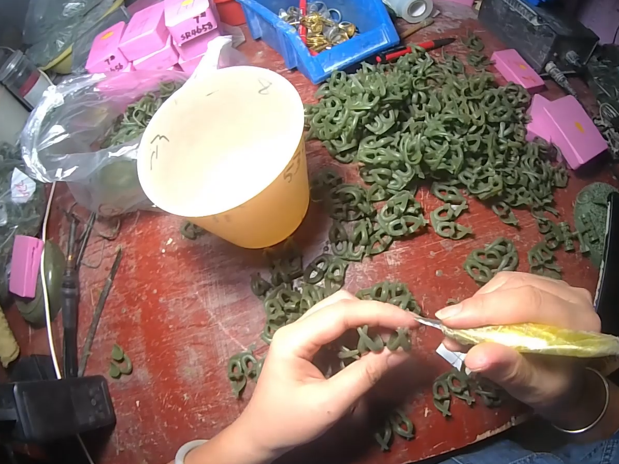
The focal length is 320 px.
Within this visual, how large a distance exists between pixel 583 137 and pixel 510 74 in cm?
12.1

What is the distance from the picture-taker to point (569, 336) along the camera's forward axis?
10.5 centimetres

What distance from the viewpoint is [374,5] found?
0.951 feet

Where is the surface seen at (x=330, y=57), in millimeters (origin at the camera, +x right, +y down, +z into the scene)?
(19, -185, 301)

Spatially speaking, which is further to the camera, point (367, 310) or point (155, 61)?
point (155, 61)

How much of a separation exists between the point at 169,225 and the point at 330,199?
16.7 cm

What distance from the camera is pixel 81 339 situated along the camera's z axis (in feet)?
0.939

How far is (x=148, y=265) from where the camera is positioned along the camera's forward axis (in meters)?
0.301

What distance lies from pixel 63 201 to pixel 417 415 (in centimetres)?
50.4

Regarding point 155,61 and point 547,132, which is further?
point 155,61

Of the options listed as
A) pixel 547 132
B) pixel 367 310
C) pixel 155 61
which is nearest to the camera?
pixel 367 310

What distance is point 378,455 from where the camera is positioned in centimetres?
22.2

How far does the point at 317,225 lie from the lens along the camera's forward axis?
0.971 feet

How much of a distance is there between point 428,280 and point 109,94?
379 millimetres

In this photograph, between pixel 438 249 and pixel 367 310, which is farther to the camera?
pixel 438 249

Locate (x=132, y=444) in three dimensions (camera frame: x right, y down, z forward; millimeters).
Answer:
(-197, 219, 245)

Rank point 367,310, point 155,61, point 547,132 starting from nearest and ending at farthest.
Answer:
point 367,310 < point 547,132 < point 155,61

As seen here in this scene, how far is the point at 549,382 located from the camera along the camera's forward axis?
0.405ft

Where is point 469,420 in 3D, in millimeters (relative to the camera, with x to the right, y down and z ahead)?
(141, 167, 222)

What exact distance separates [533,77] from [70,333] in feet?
2.086

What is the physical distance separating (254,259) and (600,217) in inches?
14.45

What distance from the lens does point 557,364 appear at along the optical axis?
0.410 feet

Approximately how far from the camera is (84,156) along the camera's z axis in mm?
222
